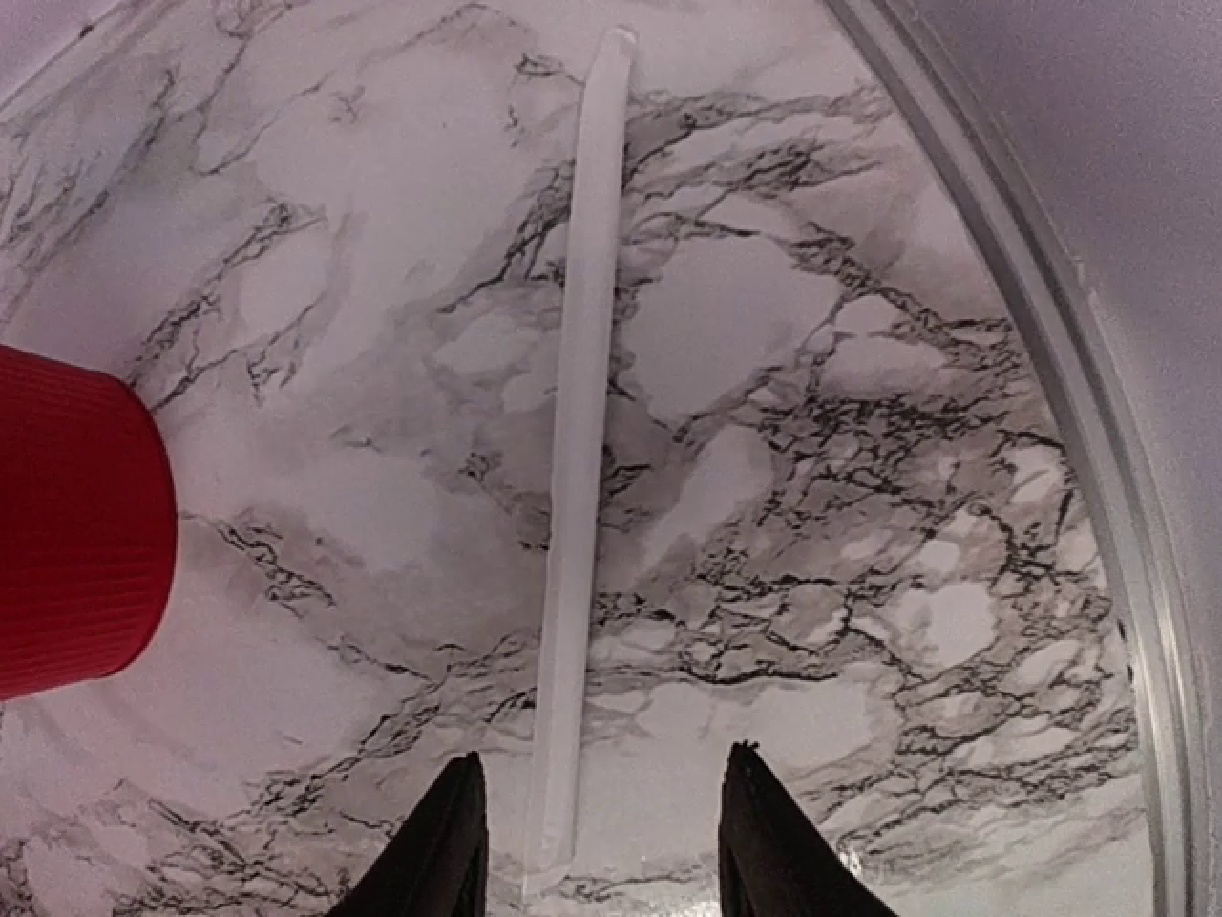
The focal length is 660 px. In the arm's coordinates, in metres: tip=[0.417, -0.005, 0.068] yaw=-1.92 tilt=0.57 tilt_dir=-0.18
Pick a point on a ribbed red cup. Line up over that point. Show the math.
Ribbed red cup: at (86, 486)
Going straight down, the gripper lands at: (626, 692)
Gap right in the image ≈ -0.139 m
Gap up in the image ≈ 0.049 m
Image right, in the arm's axes = (cos(yaw), sin(yaw)) = (cos(-1.92), sin(-1.92)) = (-0.342, -0.940)
Image up, in the arm's axes = (-sin(yaw), cos(yaw)) = (0.940, -0.342)
Move = gap right × image right + gap up × image up = -0.139 × (-0.342, -0.940) + 0.049 × (0.940, -0.342) = (0.094, 0.114) m
New position = tip + move = (0.417, -0.005) + (0.094, 0.114) = (0.511, 0.109) m
Length of the move = √(0.094² + 0.114²) = 0.148 m
Lined up to begin with (within 0.02 m)? 0.148 ≥ 0.02, so no
